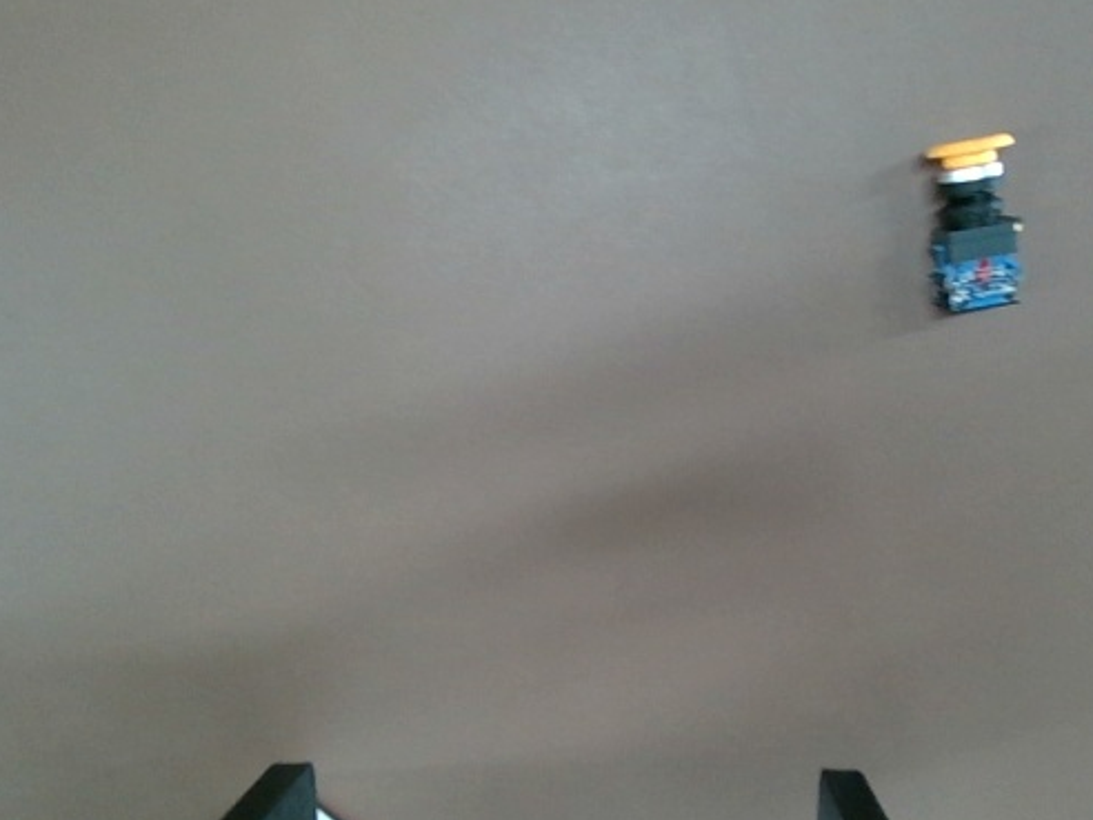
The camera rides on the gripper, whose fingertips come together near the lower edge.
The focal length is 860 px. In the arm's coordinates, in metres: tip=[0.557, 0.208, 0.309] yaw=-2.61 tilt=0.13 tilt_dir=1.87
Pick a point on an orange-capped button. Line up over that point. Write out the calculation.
Orange-capped button: pixel (971, 232)
Going straight down, the gripper lands at: (622, 452)
Error right in the picture ≈ 0.169 m
Error up in the picture ≈ 0.112 m
Picture right, in the arm's axes = (cos(yaw), sin(yaw)) = (cos(-2.61), sin(-2.61)) = (-0.862, -0.507)
Picture up, in the arm's axes = (-sin(yaw), cos(yaw)) = (0.507, -0.862)
Move = error right * picture right + error up * picture up = 0.169 * (-0.862, -0.507) + 0.112 * (0.507, -0.862) = (-0.089, -0.182) m
Goal = tip + move = (0.557, 0.208) + (-0.089, -0.182) = (0.468, 0.026) m
Distance to move = sqrt((-0.089)^2 + (-0.182)^2) = 0.203 m
Lined up to begin with (within 0.02 m)? 0.203 >= 0.02, so no
